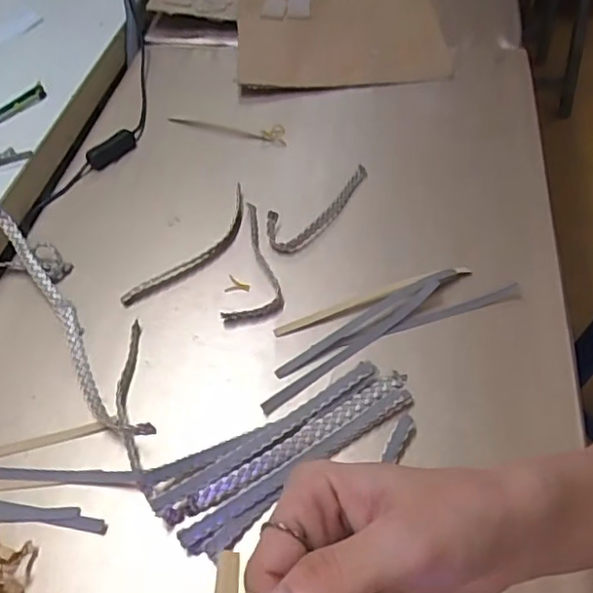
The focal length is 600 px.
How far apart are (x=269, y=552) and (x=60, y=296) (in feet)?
1.35

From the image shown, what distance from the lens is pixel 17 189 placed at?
25.08 inches

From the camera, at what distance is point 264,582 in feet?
0.66

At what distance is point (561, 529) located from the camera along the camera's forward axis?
243 mm

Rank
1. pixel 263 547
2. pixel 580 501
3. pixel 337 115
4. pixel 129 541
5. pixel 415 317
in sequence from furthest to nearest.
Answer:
1. pixel 337 115
2. pixel 415 317
3. pixel 129 541
4. pixel 580 501
5. pixel 263 547

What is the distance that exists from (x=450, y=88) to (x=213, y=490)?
0.55 meters

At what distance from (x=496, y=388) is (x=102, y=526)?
0.33 m

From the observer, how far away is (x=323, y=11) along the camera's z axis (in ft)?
2.76

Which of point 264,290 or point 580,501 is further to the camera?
point 264,290

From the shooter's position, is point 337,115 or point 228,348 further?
point 337,115

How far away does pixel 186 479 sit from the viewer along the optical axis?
432 millimetres

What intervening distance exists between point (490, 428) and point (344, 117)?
403 mm

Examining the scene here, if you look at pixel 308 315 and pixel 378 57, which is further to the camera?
pixel 378 57

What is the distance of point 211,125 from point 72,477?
0.44m

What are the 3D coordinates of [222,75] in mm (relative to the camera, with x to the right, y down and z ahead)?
(-96, -289, 782)

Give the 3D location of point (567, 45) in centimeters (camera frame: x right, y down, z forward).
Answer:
(94.8, -88.0, 209.3)

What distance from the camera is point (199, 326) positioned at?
1.764 ft

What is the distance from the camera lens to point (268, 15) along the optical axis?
0.83 m

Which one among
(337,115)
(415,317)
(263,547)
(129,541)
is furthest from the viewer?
(337,115)

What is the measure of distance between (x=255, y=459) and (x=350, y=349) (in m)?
0.13

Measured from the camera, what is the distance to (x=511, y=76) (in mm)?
747

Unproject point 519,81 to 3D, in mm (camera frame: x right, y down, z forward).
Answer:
(279, -269, 748)

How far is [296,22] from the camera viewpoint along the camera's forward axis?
846 mm
